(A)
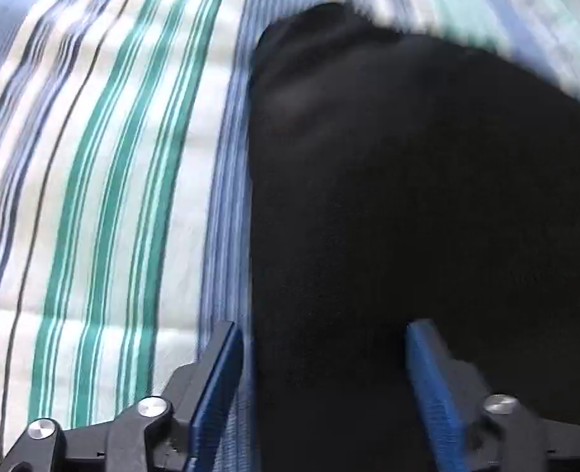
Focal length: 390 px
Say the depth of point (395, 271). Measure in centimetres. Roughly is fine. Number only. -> 13
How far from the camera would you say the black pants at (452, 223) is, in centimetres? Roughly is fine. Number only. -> 13
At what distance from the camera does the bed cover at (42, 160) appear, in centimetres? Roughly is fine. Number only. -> 16
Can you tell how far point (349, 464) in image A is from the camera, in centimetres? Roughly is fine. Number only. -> 11
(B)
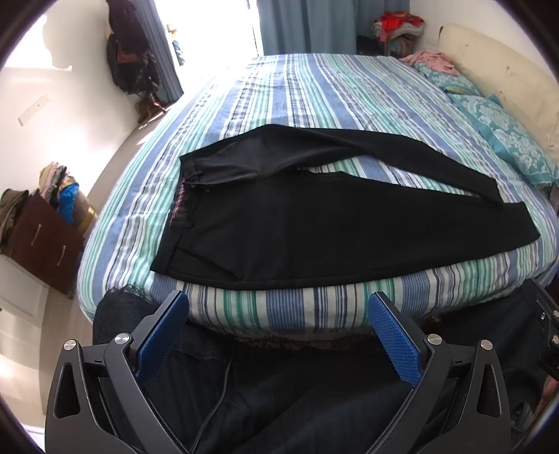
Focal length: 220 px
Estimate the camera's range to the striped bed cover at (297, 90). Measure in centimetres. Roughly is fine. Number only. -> 75
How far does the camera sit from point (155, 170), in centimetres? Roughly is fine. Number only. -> 53
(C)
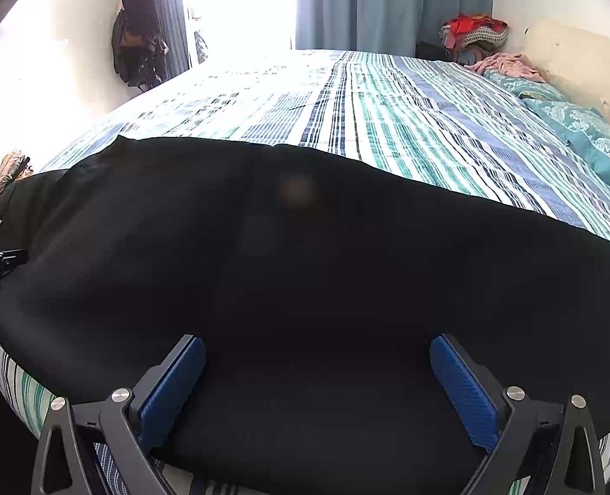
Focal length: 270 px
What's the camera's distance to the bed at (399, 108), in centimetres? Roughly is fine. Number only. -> 39
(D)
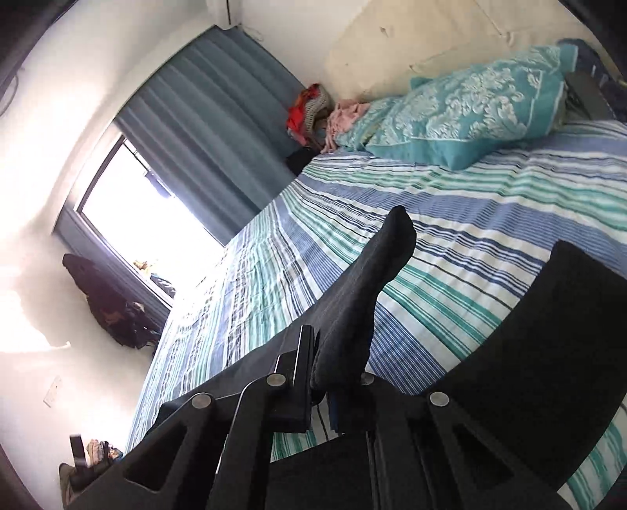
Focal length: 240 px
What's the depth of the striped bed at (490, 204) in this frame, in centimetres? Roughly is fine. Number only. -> 26
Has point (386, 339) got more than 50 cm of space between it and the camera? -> No.
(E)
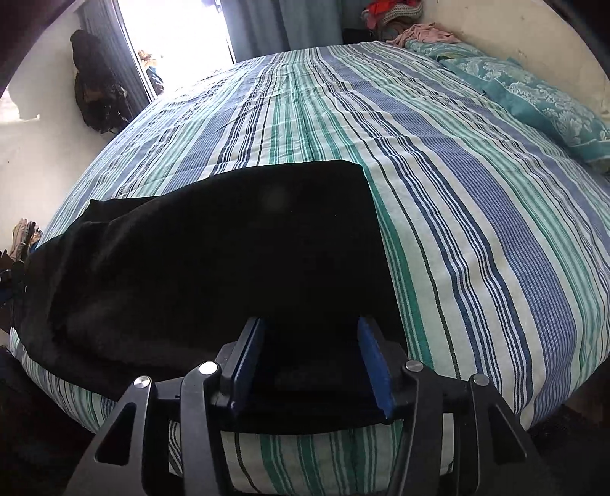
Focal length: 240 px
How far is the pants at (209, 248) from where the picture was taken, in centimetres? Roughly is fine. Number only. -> 14
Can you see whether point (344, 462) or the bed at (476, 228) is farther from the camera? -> bed at (476, 228)
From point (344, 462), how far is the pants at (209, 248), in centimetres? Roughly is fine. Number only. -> 15
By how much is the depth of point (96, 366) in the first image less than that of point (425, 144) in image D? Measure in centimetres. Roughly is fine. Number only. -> 30
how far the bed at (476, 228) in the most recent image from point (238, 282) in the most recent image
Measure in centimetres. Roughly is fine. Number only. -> 18
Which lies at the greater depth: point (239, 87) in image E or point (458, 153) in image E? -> point (239, 87) in image E
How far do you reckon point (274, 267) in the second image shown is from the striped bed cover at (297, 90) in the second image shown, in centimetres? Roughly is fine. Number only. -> 77
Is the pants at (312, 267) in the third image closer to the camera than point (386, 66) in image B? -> Yes.
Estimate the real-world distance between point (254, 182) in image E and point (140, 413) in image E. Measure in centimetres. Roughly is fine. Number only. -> 15
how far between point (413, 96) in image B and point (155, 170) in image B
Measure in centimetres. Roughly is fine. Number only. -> 114
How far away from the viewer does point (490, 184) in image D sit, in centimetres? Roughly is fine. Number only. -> 27
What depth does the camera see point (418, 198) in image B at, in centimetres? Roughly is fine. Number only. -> 37
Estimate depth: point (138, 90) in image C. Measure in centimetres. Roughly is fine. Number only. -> 189
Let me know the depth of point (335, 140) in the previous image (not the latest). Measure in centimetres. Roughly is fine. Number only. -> 133
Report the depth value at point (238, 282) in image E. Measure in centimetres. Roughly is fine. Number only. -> 13
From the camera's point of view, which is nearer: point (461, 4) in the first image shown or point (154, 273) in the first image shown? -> point (154, 273) in the first image shown
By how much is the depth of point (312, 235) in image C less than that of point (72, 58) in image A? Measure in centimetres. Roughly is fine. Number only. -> 5
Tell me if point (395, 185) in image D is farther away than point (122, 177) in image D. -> No.
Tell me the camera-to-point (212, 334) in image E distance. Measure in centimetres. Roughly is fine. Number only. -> 12
